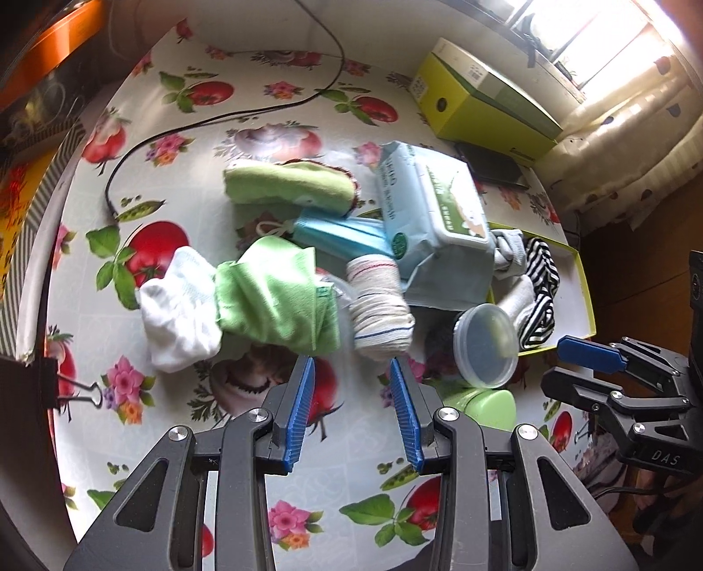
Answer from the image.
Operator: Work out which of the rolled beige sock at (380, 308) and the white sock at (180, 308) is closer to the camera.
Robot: the white sock
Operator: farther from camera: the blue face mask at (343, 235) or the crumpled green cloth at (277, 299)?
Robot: the blue face mask
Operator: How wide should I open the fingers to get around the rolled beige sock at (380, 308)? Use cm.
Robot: around 4.4 centimetres
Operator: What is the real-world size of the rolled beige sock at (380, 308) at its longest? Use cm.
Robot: around 8.1 centimetres
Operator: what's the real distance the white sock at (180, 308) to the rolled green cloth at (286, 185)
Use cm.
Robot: around 12.0 centimetres
